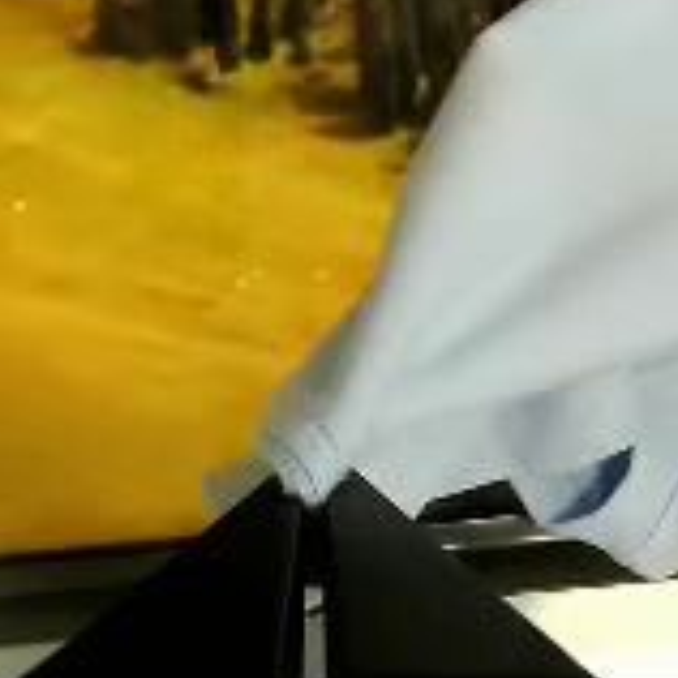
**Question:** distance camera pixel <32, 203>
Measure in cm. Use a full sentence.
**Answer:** Along the camera's viewing axis, pixel <32, 203> is 32.2 cm out.

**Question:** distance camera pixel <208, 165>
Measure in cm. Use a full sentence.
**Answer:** Along the camera's viewing axis, pixel <208, 165> is 32.2 cm out.

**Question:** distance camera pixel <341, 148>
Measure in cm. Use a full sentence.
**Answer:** Along the camera's viewing axis, pixel <341, 148> is 32.3 cm out.

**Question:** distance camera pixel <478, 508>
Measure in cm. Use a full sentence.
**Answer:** Along the camera's viewing axis, pixel <478, 508> is 37.3 cm out.

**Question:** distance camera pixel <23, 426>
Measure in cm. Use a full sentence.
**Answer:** Along the camera's viewing axis, pixel <23, 426> is 34.6 cm out.

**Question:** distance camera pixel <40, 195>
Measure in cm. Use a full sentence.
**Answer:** Along the camera's viewing axis, pixel <40, 195> is 32.1 cm out.

